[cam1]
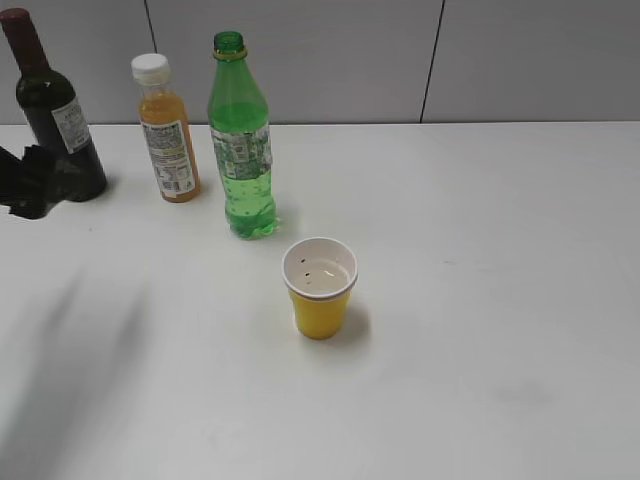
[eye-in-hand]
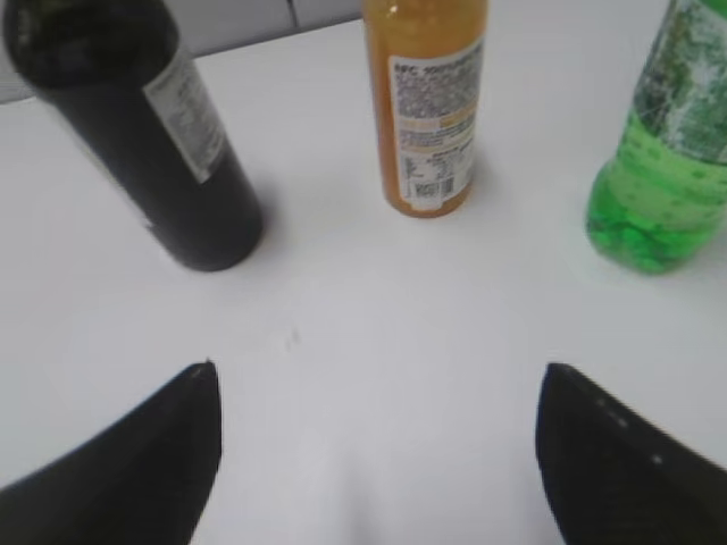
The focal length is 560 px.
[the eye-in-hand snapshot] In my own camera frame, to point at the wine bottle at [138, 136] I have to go up.
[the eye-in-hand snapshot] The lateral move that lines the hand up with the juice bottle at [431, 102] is 23 mm to the right.
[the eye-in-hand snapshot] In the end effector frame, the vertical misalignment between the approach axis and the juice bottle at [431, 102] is 52 mm up.
